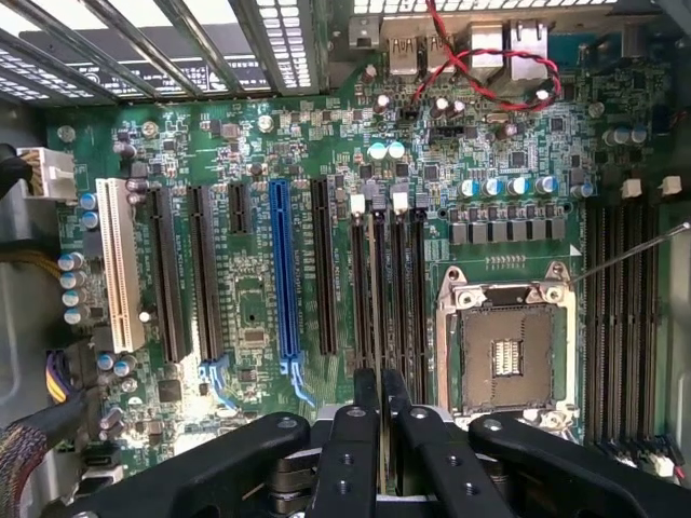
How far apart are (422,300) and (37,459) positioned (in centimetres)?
17.6

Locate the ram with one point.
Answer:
(381, 419)

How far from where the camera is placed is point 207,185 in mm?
218

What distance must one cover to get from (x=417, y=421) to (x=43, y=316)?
20.0 cm

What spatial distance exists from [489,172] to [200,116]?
152 millimetres

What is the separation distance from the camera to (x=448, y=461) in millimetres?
86

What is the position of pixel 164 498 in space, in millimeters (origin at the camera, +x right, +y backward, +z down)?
(-32, -74, 41)

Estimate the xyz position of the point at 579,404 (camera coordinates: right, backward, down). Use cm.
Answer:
(13.2, -23.6, 7.9)

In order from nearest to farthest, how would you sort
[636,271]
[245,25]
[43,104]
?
[245,25] < [43,104] < [636,271]

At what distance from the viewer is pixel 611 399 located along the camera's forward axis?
0.23m

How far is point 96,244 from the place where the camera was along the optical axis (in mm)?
216

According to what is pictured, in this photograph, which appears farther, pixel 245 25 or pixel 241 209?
pixel 241 209

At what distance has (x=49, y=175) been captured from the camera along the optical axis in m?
0.19

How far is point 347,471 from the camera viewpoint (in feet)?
0.27

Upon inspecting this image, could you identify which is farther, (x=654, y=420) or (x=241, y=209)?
(x=654, y=420)

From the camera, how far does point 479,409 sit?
23.1cm

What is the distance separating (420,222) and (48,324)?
19.7 centimetres

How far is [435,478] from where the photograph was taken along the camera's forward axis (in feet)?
0.26

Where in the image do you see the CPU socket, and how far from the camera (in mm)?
(506, 348), 229 mm

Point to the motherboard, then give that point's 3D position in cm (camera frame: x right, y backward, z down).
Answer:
[254, 313], at (-4.8, -22.6, 2.6)
